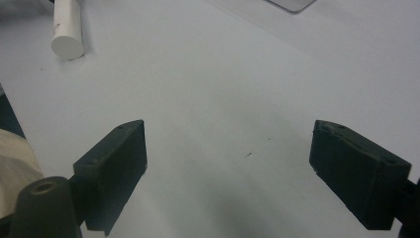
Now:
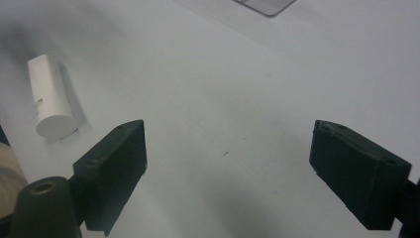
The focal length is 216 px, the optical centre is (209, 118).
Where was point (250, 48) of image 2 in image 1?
[273, 44]
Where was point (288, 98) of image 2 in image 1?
[314, 98]
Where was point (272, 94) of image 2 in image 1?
[297, 94]
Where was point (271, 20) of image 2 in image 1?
[295, 16]
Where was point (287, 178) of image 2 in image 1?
[314, 181]
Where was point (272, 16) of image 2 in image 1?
[297, 12]
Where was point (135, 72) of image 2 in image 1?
[153, 66]
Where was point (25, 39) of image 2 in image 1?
[41, 27]
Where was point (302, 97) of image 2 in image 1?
[329, 98]
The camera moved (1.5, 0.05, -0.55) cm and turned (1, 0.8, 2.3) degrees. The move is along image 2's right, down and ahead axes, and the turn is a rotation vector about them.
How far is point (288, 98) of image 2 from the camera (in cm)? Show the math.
Same point in image 1: (314, 98)
Lens distortion: small
With the camera's turn undone = (314, 98) rotated by (-1, -0.8, -2.3) degrees = (309, 98)
Parallax in x = 309 − 288 = 21 px
Pixels from centre = 309 − 209 = 100 px
Depth = (focal length × move right − pixels from centre × move ahead) ÷ parallax = (216 × 1.5 − 100 × (-0.55)) ÷ 21 = (324 − (-55)) ÷ 21 = 379 ÷ 21 = 18.0 cm
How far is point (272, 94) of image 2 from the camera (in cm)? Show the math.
Same point in image 1: (297, 94)
Lens distortion: small
With the camera's turn undone = (297, 94) rotated by (-1, -0.8, -2.3) degrees = (292, 95)
Parallax in x = 292 − 272 = 20 px
Pixels from centre = 292 − 209 = 83 px
Depth = (focal length × move right − pixels from centre × move ahead) ÷ parallax = (216 × 1.5 − 83 × (-0.55)) ÷ 20 = (324 − (-45.65)) ÷ 20 = 369.65 ÷ 20 = 18.5 cm
